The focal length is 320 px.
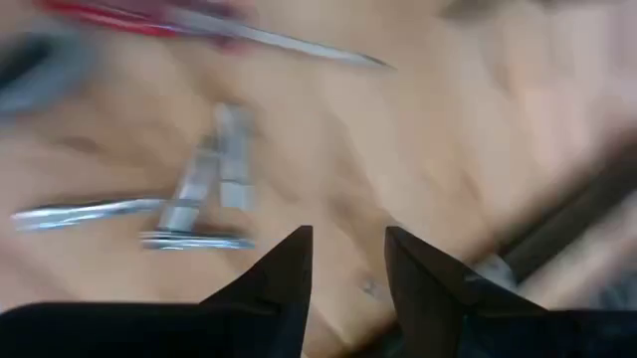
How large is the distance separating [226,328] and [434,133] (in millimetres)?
270

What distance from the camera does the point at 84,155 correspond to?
0.192 m

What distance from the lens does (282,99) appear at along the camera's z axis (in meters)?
0.222

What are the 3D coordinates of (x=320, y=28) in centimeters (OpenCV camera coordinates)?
(0.1, -10.2, 21.5)

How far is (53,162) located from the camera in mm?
188

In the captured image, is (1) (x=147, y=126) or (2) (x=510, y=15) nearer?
(1) (x=147, y=126)

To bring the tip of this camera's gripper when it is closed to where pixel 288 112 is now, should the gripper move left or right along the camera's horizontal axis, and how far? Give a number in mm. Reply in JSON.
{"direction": "left", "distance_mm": 33}

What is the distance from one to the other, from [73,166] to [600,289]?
24.95 inches

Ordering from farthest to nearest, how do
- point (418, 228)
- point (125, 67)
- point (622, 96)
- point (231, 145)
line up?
point (622, 96) → point (418, 228) → point (231, 145) → point (125, 67)

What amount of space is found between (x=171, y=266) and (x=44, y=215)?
8.3 cm

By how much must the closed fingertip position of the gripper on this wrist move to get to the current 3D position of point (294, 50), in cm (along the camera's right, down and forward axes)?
(-2.8, -10.5, 10.5)

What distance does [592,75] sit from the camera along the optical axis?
318 mm

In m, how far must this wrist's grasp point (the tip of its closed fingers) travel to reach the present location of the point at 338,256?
0.179

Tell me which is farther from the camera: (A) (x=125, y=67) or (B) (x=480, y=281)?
(A) (x=125, y=67)

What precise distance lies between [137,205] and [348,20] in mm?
189

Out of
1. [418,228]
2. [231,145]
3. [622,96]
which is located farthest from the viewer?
[622,96]

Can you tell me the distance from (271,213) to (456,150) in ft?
0.572

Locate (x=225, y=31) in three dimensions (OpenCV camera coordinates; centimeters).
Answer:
(-5.8, -9.1, 19.4)

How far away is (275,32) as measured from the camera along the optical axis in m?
0.207

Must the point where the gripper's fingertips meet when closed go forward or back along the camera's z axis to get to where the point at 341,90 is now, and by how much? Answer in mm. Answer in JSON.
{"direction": "forward", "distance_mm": 126}

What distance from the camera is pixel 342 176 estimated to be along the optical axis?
25.8 cm

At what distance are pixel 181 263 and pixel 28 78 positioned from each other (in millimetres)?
143

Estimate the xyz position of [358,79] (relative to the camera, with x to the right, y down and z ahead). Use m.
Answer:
(0.028, -0.074, 0.236)

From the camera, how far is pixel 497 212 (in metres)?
0.334

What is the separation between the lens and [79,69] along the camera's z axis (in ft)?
0.568

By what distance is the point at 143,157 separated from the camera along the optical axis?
204mm

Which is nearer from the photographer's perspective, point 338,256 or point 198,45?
point 198,45
